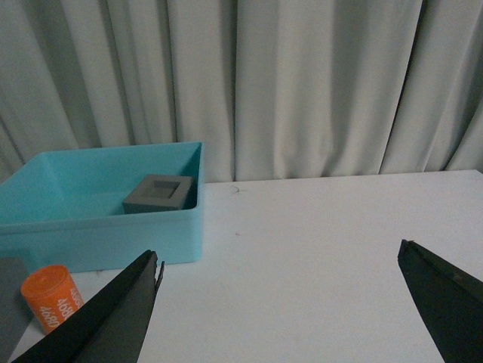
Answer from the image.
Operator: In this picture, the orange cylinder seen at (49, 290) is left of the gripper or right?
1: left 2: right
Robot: 1: left
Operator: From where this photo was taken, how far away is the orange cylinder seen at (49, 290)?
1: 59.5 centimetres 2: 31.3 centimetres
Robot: 2: 31.3 centimetres
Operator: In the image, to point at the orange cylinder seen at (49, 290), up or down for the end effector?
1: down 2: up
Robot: 1: down
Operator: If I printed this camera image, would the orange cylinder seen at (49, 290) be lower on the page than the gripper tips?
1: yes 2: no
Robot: 1: yes
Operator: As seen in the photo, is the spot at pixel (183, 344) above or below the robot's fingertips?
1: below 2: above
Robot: 1: below
